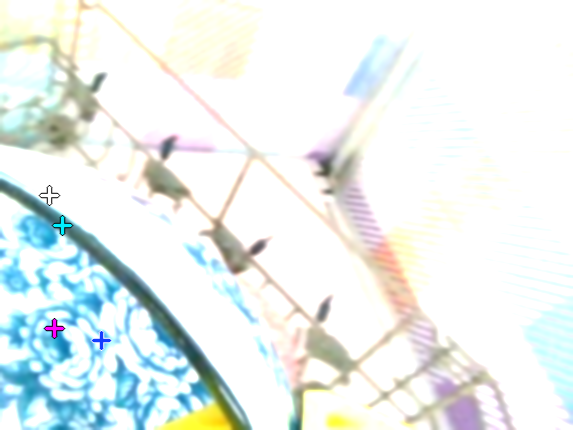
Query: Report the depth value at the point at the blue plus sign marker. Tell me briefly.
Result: About 12.4cm from the camera.
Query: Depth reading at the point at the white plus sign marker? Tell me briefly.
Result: Close to 6.6cm.
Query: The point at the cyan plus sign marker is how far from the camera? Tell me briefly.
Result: That's 6.4cm.
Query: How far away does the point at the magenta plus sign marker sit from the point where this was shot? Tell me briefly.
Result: Close to 12.4cm.
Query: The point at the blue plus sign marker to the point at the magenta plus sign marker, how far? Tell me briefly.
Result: It comes to 1.2cm.
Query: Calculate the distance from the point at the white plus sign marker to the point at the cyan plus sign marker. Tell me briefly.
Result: 0.5cm
